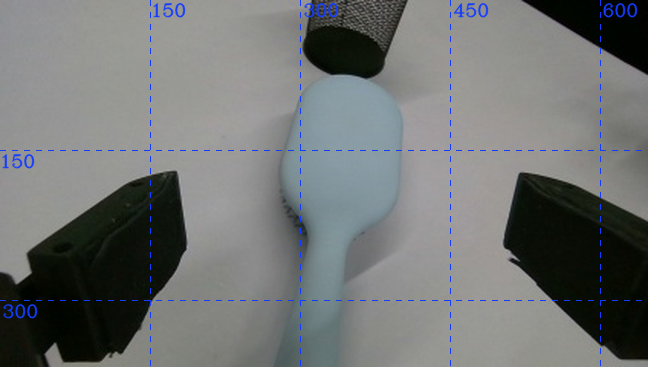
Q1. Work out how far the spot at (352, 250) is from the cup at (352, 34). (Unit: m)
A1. It's about 0.183 m.

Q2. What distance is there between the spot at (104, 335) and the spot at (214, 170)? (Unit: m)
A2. It's about 0.164 m.

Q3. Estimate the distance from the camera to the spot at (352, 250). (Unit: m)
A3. The spot at (352, 250) sits about 0.204 m away.

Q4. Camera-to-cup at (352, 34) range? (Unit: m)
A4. I'd estimate 0.280 m.

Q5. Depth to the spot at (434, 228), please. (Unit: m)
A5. The camera is 0.226 m from the spot at (434, 228).

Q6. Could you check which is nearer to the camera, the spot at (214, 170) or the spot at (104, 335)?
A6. The spot at (104, 335) is closest.

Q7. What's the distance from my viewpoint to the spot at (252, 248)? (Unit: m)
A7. 0.191 m from the camera.

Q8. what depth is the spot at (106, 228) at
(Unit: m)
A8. That's 0.064 m.

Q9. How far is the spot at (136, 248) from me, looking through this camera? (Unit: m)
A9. 0.071 m or so.

